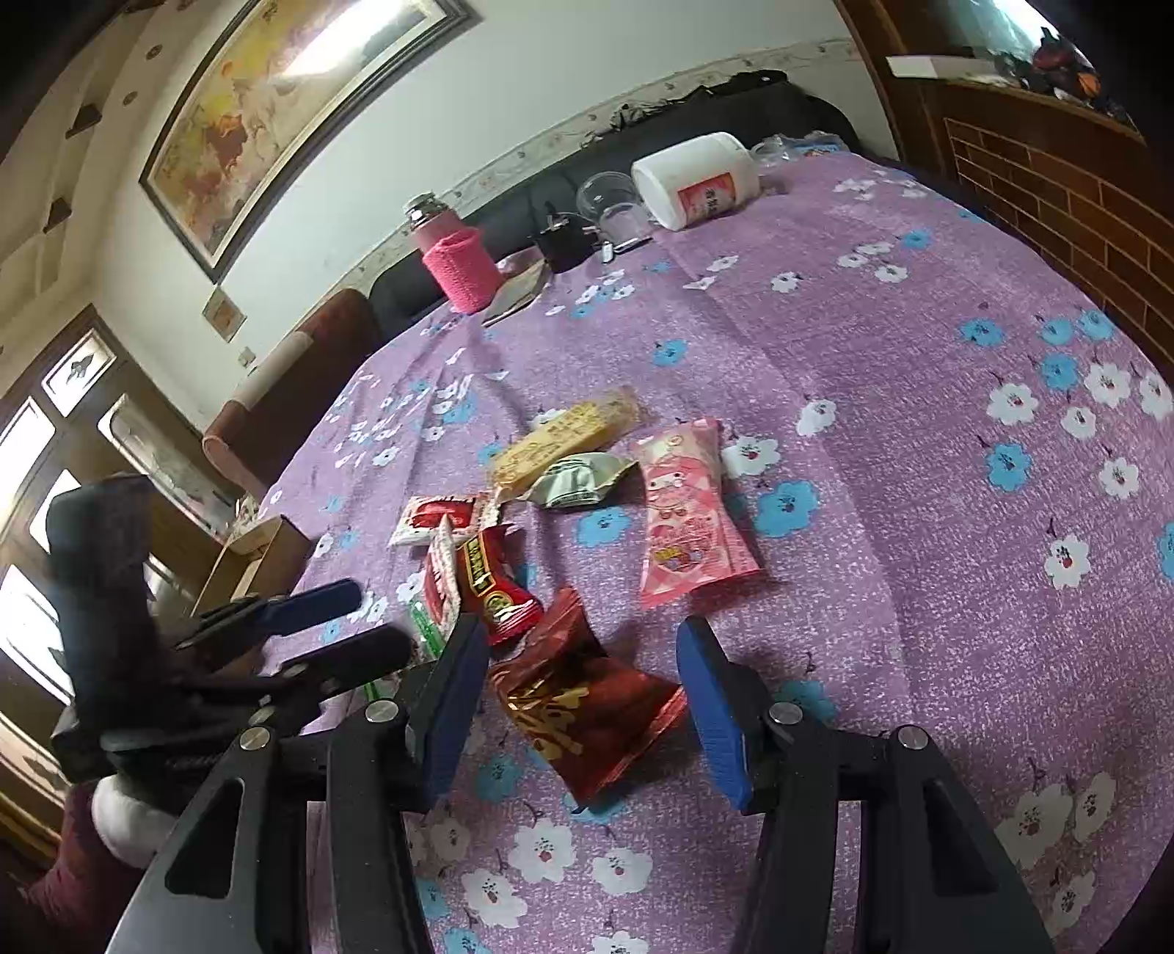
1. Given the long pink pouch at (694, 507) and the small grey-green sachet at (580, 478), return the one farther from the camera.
small grey-green sachet
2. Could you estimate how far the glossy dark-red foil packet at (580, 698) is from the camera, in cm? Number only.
12.1
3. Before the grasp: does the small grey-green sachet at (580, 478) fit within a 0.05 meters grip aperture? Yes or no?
Yes
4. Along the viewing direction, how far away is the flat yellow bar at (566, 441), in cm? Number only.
23.3
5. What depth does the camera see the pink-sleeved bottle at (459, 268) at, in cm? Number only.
51.5
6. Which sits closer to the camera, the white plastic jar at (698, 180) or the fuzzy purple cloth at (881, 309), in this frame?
fuzzy purple cloth
